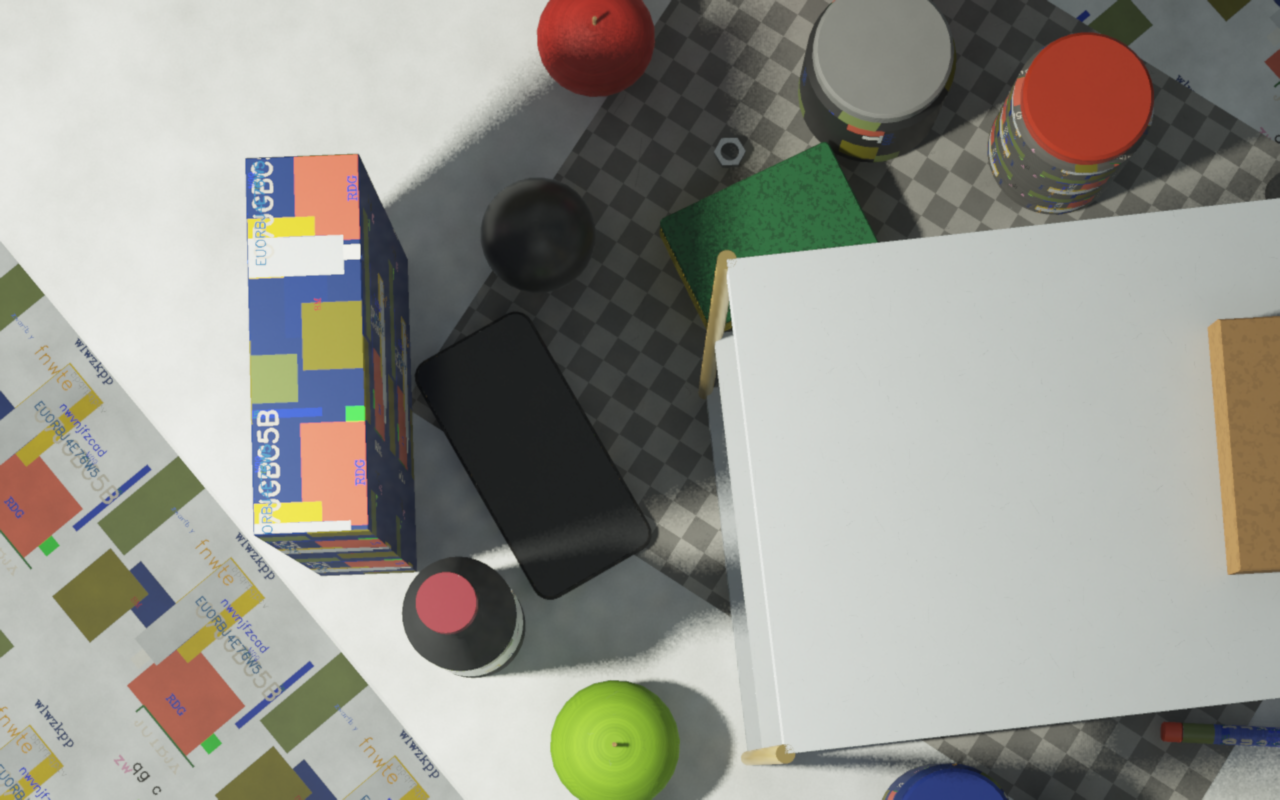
[request] The phone near [533, 455] is less than 0.8 meters from camera, true? Answer yes or no.
[reply] no
[request] Could you estimate how far the point at [617, 747] is from the camera, in m? Just the number.
[reply] 1.55
[request] Can you estimate how far the jar near [1070, 123] is from the phone near [533, 455], in m? Just the number.
[reply] 0.36
[request] Can you tell if the box near [329, 368] is closer to the camera than the point at [136, 233]? Answer yes or no.
[reply] yes
